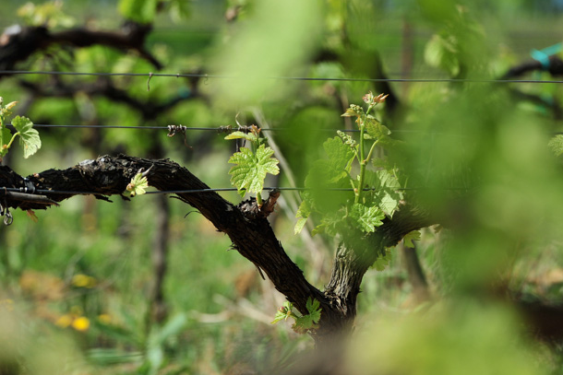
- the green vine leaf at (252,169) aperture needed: 0.07 meters.
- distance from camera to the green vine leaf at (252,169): 1.50 meters.
